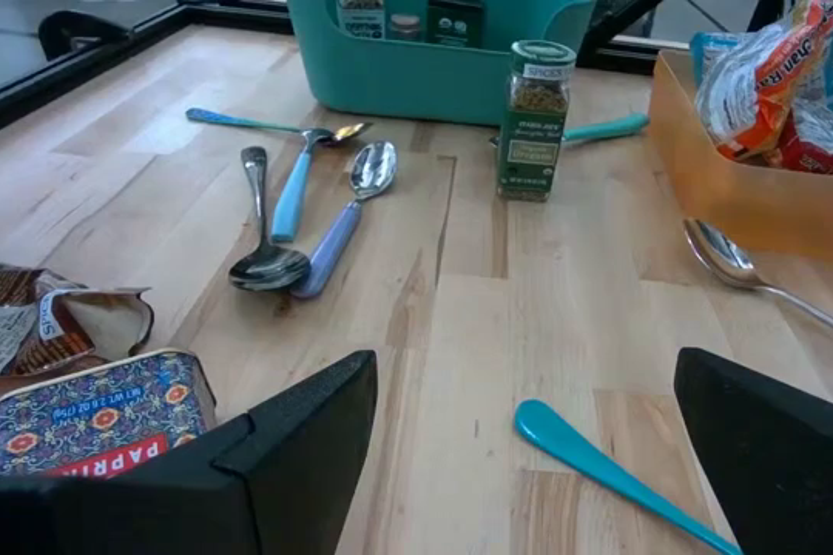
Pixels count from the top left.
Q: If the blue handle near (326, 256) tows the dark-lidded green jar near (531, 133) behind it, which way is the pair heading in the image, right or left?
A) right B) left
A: B
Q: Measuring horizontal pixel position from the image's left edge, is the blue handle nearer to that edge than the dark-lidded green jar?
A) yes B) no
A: A
